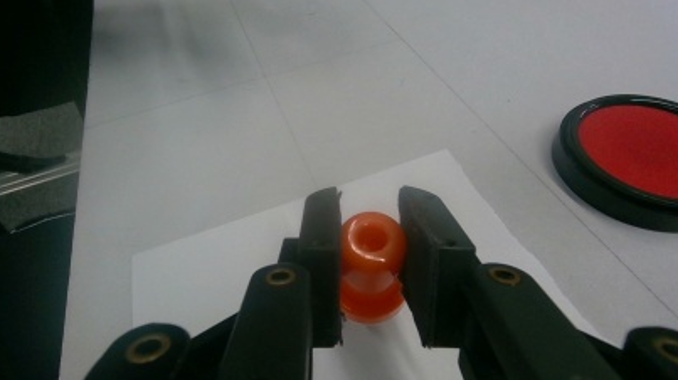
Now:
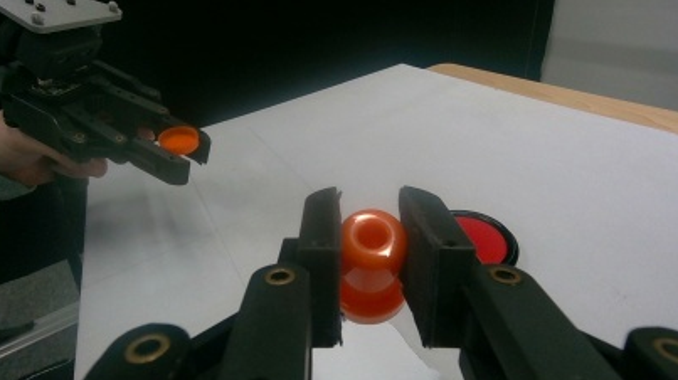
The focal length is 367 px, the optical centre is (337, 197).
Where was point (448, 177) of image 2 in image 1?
[610, 46]
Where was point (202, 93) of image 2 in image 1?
out of view
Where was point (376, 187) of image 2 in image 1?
[496, 47]
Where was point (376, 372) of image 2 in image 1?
hidden
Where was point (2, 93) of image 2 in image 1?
out of view
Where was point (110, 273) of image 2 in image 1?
[121, 113]
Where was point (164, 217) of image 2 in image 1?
[192, 49]
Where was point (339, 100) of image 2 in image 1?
out of view
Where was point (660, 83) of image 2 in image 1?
out of view
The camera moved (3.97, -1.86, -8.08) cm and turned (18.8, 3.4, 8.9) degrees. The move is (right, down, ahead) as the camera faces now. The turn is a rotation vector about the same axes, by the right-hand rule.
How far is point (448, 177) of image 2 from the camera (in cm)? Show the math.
Match in image 1: (610, 46)
Lens distortion: small
Corrected for the turn = (610, 46) rotated by (-18.8, -3.4, -8.9) degrees = (542, 144)
Shift in x = 542 - 448 = 94 px
Pixels from centre = 542 - 337 = 205 px
Depth = (focal length · move right - pixels from centre · move ahead) / shift = (367 · 3.97 - 205 · (-8.08)) / 94 = (1456.99 - (-1656.4)) / 94 = 3113.39 / 94 = 33.1 cm
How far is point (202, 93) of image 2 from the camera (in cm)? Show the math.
Match in image 1: out of view, so can't triangulate
Estimated depth ≈ 66.6 cm
